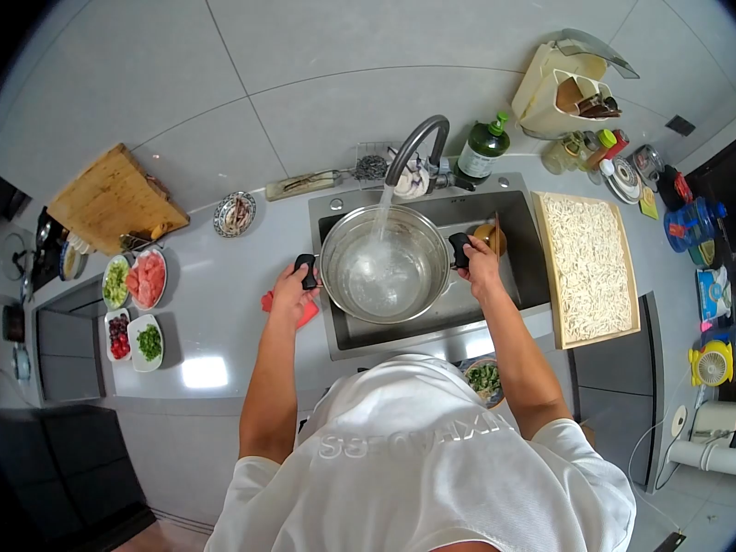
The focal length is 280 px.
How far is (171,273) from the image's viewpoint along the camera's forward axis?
0.709 meters

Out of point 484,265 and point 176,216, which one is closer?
point 484,265

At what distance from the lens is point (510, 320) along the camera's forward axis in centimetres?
44.4

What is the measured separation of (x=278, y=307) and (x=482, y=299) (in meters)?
0.376

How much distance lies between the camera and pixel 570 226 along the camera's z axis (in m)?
0.705

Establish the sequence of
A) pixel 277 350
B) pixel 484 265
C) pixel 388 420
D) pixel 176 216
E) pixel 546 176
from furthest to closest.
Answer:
pixel 546 176, pixel 176 216, pixel 484 265, pixel 277 350, pixel 388 420

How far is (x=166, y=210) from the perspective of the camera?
0.625 meters

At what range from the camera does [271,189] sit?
75.8 cm

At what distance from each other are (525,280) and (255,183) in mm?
877

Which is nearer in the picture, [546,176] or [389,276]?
[389,276]

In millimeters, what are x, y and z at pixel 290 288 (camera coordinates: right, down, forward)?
(-147, 24, 519)

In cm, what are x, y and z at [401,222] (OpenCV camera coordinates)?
(8.3, -13.3, 69.4)

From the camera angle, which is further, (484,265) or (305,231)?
(305,231)

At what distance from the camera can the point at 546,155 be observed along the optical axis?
2.484 ft

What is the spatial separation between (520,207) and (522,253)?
0.492 ft

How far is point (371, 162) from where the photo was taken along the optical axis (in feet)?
2.086

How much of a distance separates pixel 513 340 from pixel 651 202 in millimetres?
1028

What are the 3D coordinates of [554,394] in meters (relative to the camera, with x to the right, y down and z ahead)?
(0.292, 0.188, 0.346)

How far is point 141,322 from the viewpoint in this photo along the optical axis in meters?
0.639

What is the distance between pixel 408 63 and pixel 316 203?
456mm

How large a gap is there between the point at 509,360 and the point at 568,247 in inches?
19.83

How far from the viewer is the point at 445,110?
58.5 cm

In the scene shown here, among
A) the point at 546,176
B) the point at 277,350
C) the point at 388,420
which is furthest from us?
the point at 546,176
